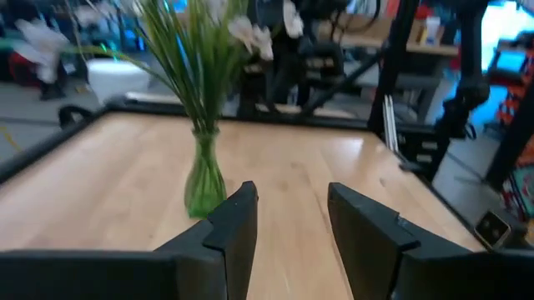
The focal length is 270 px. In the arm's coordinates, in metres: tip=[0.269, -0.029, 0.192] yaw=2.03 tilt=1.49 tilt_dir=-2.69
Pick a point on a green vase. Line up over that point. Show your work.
Green vase: at (204, 180)
Where the gripper would land: below the image
Error right in the image ≈ -0.088 m
Error up in the image ≈ 0.240 m
Image right, in the arm's axes = (cos(yaw), sin(yaw)) = (cos(2.03), sin(2.03)) = (-0.443, 0.896)
Image up, in the arm's axes = (-sin(yaw), cos(yaw)) = (-0.896, -0.443)
Move = error right · image right + error up · image up = -0.088 · (-0.443, 0.896) + 0.240 · (-0.896, -0.443) = (-0.176, -0.185) m
New position = tip + move = (0.269, -0.029) + (-0.176, -0.185) = (0.093, -0.214) m
Distance to move = √((-0.176)² + (-0.185)²) = 0.255 m
Lined up to begin with (within 0.02 m)? 0.255 ≥ 0.02, so no
